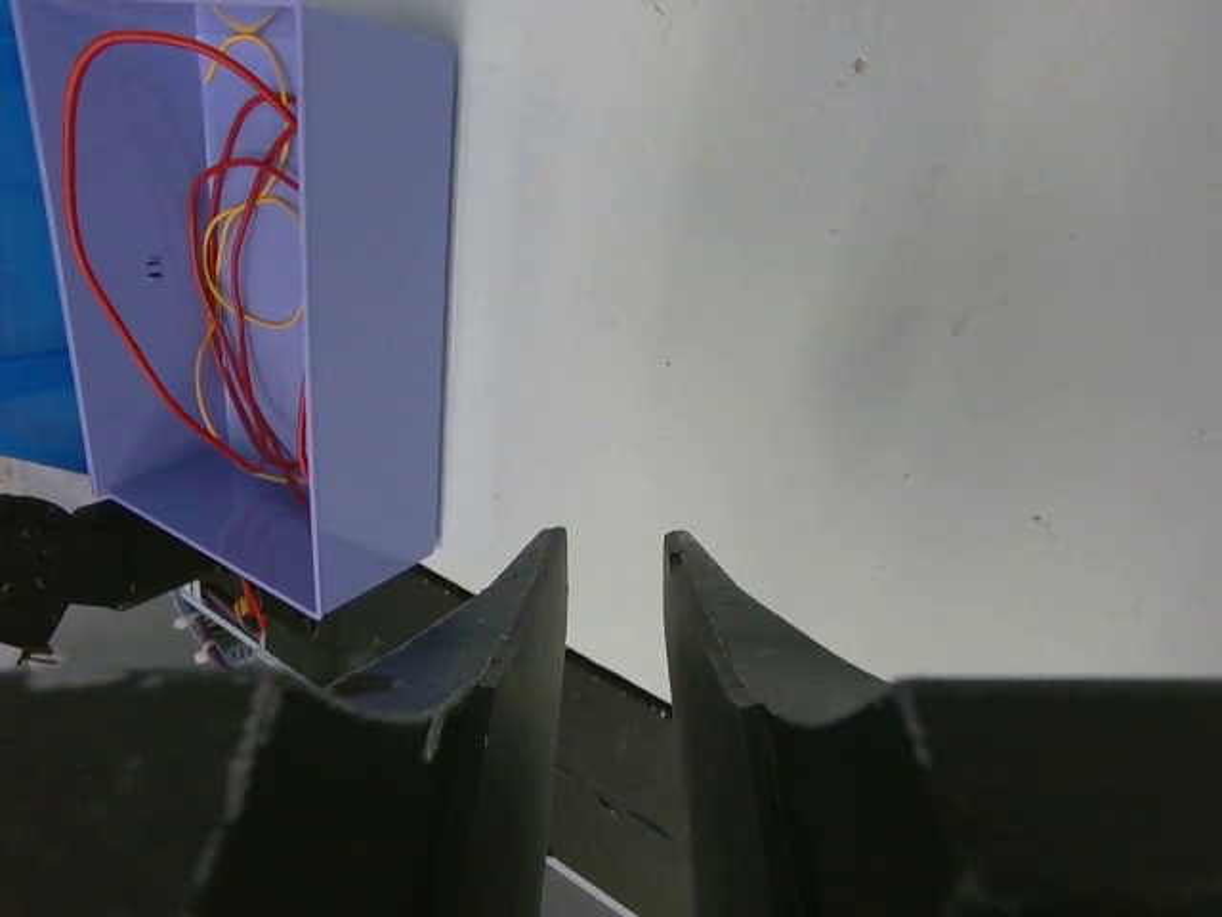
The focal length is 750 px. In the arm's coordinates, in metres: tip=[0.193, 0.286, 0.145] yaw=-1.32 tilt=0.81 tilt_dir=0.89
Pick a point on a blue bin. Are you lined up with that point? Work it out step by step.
Blue bin: pixel (41, 421)
Where the gripper would land if it went straight down: (817, 428)
Error right in the image ≈ -0.351 m
Error up in the image ≈ -0.016 m
Image right, in the arm's axes = (cos(yaw), sin(yaw)) = (cos(-1.32), sin(-1.32)) = (0.248, -0.969)
Image up, in the arm's axes = (-sin(yaw), cos(yaw)) = (0.969, 0.248)
Move = error right · image right + error up · image up = -0.351 · (0.248, -0.969) + (-0.016) · (0.969, 0.248) = (-0.103, 0.336) m
New position = tip + move = (0.193, 0.286) + (-0.103, 0.336) = (0.090, 0.622) m
Length of the move = √((-0.103)² + 0.336²) = 0.351 m
Lined up (within 0.02 m)? 0.351 ≥ 0.02, so no
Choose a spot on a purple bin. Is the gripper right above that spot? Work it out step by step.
Purple bin: pixel (367, 256)
Where the gripper would land if it went straight down: (817, 428)
Error right in the image ≈ -0.152 m
Error up in the image ≈ 0.059 m
Image right, in the arm's axes = (cos(yaw), sin(yaw)) = (cos(-1.32), sin(-1.32)) = (0.248, -0.969)
Image up, in the arm's axes = (-sin(yaw), cos(yaw)) = (0.969, 0.248)
Move = error right · image right + error up · image up = -0.152 · (0.248, -0.969) + 0.059 · (0.969, 0.248) = (0.019, 0.162) m
New position = tip + move = (0.193, 0.286) + (0.019, 0.162) = (0.212, 0.448) m
Length of the move = √(0.019² + 0.162²) = 0.163 m
Lined up (within 0.02 m)? 0.163 ≥ 0.02, so no
